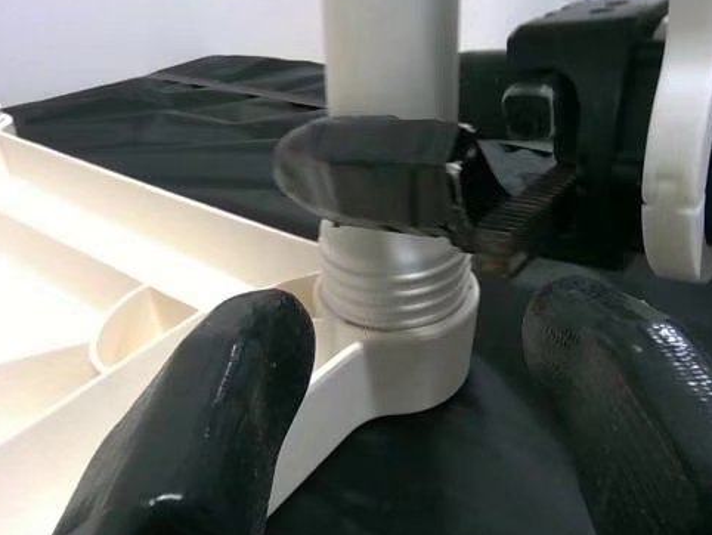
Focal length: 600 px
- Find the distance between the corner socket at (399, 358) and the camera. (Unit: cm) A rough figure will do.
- 18 cm
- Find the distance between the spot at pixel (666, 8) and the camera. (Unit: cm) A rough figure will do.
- 11 cm
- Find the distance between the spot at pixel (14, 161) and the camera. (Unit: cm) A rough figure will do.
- 34 cm
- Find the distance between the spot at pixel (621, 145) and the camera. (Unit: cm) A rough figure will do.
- 11 cm
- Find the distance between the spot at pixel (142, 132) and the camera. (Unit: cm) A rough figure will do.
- 44 cm
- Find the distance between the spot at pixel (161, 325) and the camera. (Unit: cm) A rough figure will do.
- 22 cm
